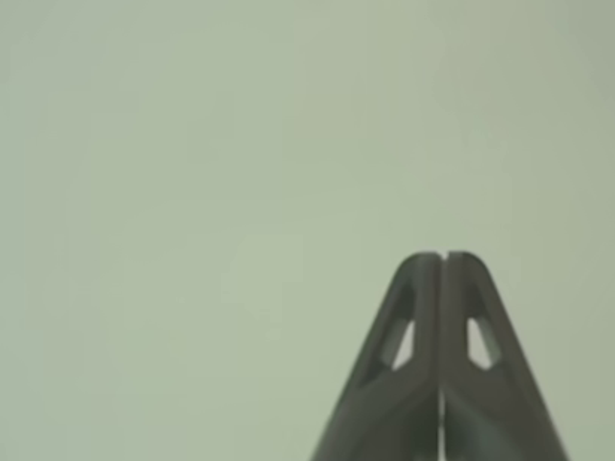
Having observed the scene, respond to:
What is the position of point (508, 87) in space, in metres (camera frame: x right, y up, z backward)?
(0.156, 0.113, -0.559)

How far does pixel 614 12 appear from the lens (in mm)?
525

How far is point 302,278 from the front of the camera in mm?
652

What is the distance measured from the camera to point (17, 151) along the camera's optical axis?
2.021 ft

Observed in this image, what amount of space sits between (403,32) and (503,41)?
0.076m

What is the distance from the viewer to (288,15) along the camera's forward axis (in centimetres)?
55.3

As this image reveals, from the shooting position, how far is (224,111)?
0.591 m

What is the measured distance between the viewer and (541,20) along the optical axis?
20.98 inches

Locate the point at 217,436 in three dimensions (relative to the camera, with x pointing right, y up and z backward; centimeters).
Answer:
(-8.4, -19.8, -73.6)

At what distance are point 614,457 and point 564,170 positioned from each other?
335 millimetres

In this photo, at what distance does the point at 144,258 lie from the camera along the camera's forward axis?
65.3cm

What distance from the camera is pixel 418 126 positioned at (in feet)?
1.903

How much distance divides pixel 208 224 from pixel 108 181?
81 millimetres

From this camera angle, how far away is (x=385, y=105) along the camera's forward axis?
1.886 ft

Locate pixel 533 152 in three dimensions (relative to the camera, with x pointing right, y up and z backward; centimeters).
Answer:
(18.4, 6.5, -58.0)
